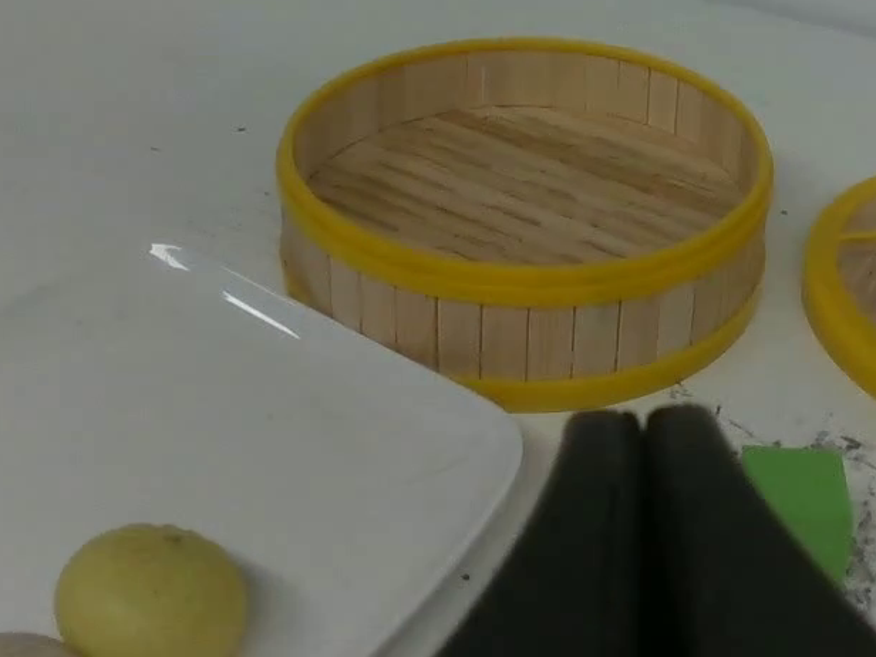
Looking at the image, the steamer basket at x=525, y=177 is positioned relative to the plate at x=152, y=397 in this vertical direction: up.
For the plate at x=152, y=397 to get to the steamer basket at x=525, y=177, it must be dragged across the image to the right.
